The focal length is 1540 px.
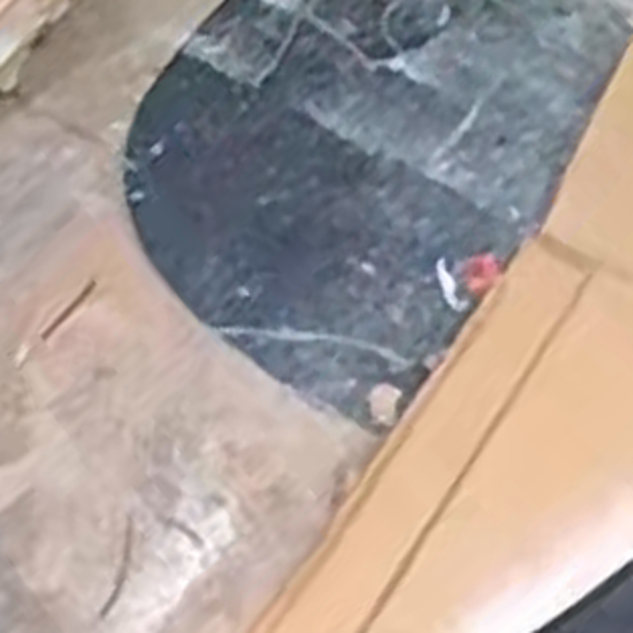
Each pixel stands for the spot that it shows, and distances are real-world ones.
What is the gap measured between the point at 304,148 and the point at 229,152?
4.7cm

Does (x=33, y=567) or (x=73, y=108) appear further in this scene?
(x=73, y=108)

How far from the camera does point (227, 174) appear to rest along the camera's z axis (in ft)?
3.036

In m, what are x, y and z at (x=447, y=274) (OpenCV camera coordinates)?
(0.076, -0.025, 0.898)

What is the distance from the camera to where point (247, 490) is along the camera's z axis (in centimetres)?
81.9

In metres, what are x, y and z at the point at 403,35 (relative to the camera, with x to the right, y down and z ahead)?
(0.057, -0.185, 1.001)

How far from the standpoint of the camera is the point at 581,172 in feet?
2.911

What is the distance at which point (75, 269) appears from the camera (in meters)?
0.898

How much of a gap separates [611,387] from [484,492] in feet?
0.291

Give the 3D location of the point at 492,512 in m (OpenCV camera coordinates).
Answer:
(0.089, 0.099, 0.796)

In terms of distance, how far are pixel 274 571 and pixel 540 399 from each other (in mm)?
168

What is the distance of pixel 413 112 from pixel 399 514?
0.936 ft

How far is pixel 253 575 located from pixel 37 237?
25.7cm

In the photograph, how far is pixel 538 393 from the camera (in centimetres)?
82.8

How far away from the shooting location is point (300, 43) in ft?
3.270

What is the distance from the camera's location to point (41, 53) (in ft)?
3.208

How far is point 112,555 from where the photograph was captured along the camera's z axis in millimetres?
797

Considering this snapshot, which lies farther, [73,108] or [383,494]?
[73,108]

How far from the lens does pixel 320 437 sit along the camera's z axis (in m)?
0.833

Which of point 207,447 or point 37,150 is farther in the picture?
point 37,150

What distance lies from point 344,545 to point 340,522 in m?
0.013
